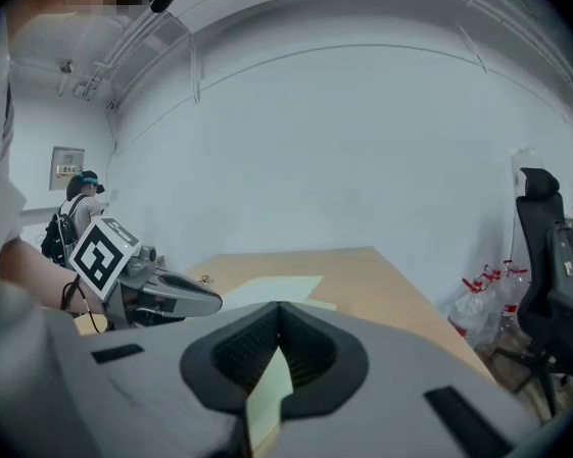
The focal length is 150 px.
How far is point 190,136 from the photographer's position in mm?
1020

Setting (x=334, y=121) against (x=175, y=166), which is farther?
(x=175, y=166)

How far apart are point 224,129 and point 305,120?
59.0 cm

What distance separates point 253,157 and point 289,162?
0.805ft

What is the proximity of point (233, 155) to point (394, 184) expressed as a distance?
1041 mm

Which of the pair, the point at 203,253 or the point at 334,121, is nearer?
the point at 334,121

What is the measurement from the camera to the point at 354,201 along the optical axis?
841 mm

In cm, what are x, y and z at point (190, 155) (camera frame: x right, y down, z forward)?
(-77.5, -59.6, 104.5)

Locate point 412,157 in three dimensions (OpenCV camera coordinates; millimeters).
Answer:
(746, -413, 721)

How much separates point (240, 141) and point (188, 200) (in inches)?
25.19

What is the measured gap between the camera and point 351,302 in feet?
1.268

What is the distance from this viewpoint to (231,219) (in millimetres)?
1047

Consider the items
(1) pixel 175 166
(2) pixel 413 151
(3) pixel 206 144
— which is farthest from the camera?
(1) pixel 175 166

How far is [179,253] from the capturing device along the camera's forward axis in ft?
4.057

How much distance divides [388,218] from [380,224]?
61 millimetres

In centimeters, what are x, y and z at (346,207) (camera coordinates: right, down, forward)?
(34.8, -12.2, 85.7)

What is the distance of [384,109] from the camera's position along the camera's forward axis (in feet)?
2.320

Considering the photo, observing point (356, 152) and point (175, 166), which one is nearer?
point (356, 152)

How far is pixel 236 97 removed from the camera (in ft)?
2.906

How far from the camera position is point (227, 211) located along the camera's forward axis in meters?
1.044

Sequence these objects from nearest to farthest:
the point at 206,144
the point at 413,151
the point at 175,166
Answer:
the point at 413,151
the point at 206,144
the point at 175,166

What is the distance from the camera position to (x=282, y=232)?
97.1 cm

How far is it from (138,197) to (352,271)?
212.6 centimetres
